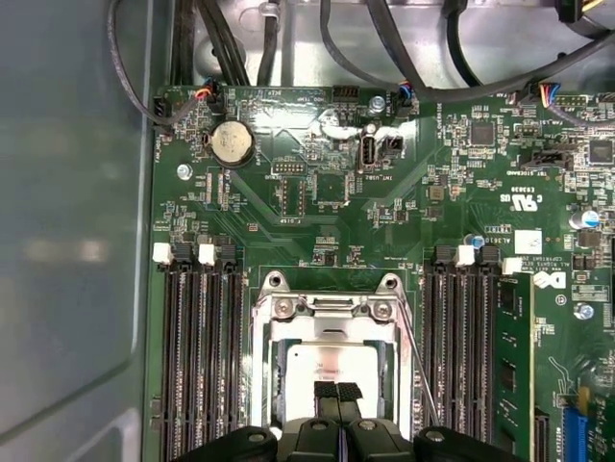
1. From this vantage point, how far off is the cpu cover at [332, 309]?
17.8cm
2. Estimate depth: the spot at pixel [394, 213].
18.5cm
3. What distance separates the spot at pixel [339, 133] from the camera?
18.7cm
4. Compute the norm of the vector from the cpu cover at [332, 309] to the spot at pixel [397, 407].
5.6cm
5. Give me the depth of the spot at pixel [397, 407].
17.9cm
